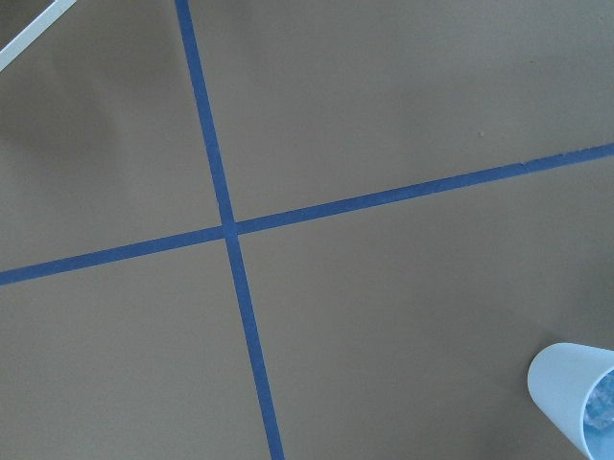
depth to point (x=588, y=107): 13.9 in
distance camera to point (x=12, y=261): 13.4 in
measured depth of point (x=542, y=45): 13.8 in
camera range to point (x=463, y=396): 13.8 in
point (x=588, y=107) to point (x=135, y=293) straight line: 15.1 in
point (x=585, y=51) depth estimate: 13.9 in
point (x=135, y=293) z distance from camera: 13.5 in
